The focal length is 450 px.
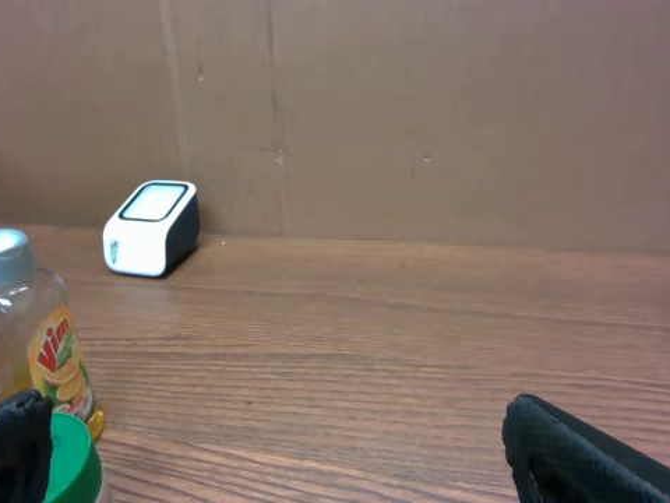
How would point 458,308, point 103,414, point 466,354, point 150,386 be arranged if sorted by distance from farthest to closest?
point 458,308
point 466,354
point 150,386
point 103,414

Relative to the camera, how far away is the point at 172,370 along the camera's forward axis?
1.270 feet

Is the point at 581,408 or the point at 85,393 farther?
the point at 581,408

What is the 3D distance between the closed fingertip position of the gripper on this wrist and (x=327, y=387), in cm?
28.7

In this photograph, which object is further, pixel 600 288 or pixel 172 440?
pixel 600 288

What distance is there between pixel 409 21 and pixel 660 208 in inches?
14.59

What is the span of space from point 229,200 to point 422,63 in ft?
1.030

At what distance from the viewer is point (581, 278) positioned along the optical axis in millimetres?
538

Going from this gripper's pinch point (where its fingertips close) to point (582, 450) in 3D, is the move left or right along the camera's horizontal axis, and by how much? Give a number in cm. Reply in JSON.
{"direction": "right", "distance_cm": 4.9}

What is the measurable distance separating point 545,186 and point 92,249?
612mm

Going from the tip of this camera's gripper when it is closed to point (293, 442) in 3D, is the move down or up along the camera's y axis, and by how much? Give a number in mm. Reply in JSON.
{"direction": "down", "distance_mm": 101}

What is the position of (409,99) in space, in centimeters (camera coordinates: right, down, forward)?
(8.9, -18.4, 56.1)

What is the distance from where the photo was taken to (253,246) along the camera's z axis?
2.041ft

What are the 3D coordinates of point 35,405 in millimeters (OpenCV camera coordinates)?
(-59, 31, 83)

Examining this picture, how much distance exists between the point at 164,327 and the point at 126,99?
35.6 cm

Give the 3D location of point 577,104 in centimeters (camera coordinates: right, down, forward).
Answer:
(27.2, -16.7, 53.9)

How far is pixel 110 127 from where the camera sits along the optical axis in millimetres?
631

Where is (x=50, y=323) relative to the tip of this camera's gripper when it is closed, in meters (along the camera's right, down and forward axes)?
(-0.167, 0.011, 0.171)

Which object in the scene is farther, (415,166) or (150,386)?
(415,166)

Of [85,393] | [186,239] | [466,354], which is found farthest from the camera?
[186,239]

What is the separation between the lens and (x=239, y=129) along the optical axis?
60.5cm

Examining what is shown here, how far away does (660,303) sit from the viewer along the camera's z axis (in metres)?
0.492

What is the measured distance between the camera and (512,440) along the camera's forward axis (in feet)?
0.318

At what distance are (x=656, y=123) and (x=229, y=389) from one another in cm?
53.9

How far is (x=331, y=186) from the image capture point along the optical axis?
2.036 ft

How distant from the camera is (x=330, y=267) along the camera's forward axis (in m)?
0.564

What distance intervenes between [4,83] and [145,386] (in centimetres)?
56.1
